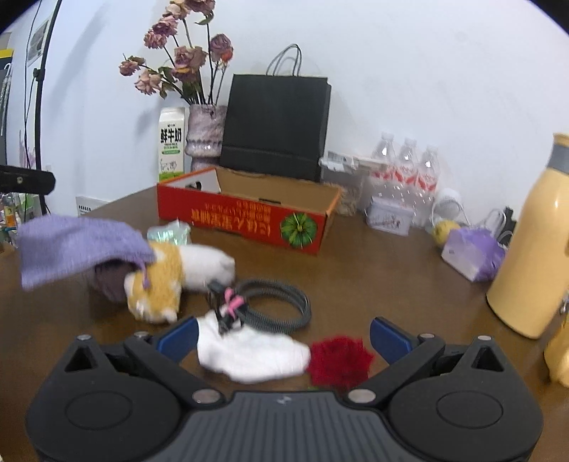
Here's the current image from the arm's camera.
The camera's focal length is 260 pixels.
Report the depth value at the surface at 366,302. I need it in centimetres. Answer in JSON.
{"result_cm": 32.4}
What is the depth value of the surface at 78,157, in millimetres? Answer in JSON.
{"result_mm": 947}
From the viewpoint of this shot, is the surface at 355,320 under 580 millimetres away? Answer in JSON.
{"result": true}
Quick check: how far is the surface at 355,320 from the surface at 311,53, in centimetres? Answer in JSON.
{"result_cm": 68.1}
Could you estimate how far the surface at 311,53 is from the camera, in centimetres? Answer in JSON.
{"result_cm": 56.2}
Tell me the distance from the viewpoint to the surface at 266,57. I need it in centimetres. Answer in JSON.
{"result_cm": 59.5}
